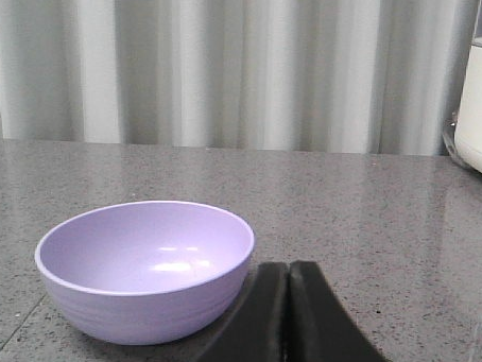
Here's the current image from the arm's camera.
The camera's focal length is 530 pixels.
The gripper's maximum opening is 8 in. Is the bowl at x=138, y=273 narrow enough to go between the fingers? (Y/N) Y
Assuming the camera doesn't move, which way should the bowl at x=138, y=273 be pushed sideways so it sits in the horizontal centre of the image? right
